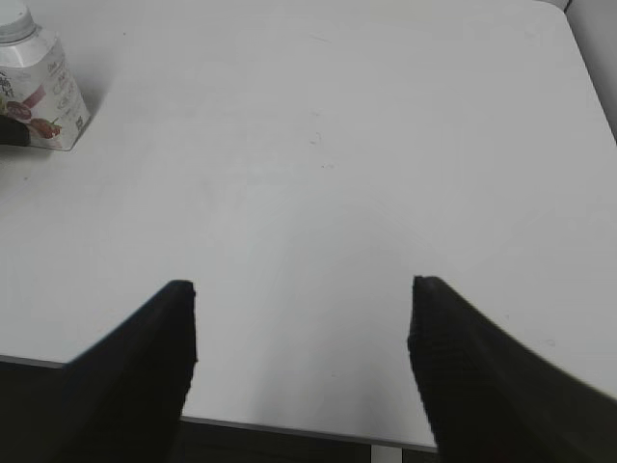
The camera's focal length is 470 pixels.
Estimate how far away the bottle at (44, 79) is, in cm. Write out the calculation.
Actual size ≈ 10.6 cm
Edges: (44, 28), (44, 148)
Apparent size = 148 - 28 = 120 px
Distance from the camera = focal length × actual size / apparent size = 470 × 10.6 / 120 = 41.5 cm
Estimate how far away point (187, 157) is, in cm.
44.8
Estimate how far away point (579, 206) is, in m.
0.44
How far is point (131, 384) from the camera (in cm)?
7.9
